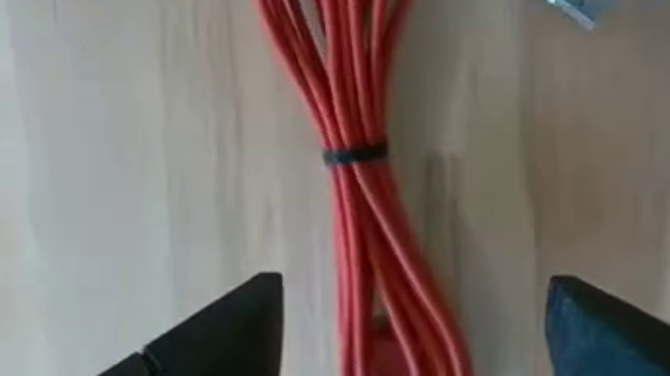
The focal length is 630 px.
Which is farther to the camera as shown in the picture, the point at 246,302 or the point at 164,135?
the point at 164,135

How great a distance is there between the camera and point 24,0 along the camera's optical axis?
0.628 feet

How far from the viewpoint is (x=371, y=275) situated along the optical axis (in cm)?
17.4

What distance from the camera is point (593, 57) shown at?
0.17m

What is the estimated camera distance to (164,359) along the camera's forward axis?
7.4 cm

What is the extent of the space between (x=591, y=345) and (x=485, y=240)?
93 mm

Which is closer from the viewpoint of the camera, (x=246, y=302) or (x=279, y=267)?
(x=246, y=302)

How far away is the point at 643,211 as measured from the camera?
170mm

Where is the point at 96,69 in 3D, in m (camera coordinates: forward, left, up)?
(0.191, 0.070, 0.035)

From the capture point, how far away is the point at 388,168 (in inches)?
6.77

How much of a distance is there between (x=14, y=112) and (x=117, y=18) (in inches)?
1.77

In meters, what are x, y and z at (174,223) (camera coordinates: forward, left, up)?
(0.195, 0.049, -0.011)

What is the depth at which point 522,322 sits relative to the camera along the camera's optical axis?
18.1 cm

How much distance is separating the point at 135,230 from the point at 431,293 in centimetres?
9.3

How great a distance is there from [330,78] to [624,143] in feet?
0.27

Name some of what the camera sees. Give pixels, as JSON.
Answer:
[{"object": "red cable", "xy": [365, 184]}]

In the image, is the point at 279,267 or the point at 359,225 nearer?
the point at 359,225

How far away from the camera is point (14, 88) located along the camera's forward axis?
0.20 m
